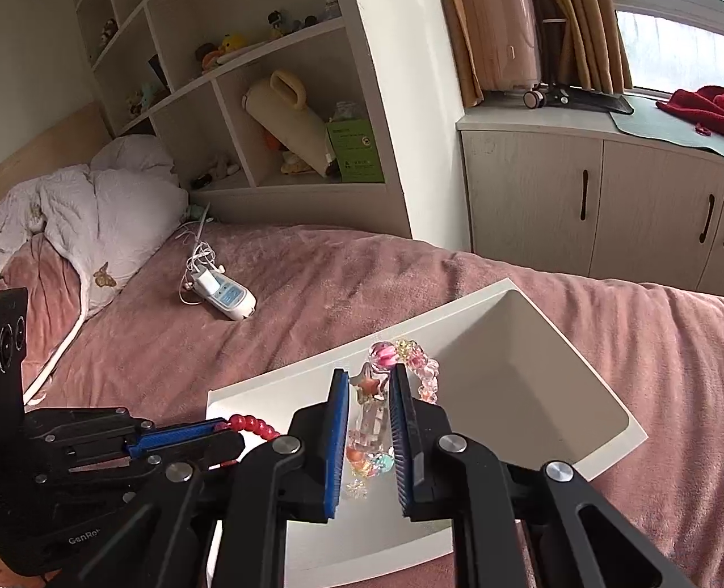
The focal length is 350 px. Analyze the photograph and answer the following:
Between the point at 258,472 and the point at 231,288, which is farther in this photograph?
the point at 231,288

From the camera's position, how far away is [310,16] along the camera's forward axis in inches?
20.42

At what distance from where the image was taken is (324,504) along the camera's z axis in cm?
6.7

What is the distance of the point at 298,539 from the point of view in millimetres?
254

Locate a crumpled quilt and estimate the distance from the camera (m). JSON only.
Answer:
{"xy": [86, 217], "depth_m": 0.637}

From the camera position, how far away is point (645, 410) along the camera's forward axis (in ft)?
0.75

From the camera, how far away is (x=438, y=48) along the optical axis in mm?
622

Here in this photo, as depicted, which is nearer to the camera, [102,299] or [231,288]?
[231,288]

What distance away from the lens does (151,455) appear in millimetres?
135

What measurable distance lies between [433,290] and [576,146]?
1.801 ft

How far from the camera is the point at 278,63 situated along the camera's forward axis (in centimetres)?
61.3

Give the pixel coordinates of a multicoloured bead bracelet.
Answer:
(376, 358)

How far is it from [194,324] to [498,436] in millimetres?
487

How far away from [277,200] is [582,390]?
69.6 cm

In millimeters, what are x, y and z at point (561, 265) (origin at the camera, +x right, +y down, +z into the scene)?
(552, -79, 855)

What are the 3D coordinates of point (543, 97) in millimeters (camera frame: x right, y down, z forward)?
(490, -532, 741)

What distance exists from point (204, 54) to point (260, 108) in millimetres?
288

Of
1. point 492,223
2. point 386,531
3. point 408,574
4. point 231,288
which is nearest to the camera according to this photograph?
point 408,574

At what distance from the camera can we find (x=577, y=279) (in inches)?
16.00
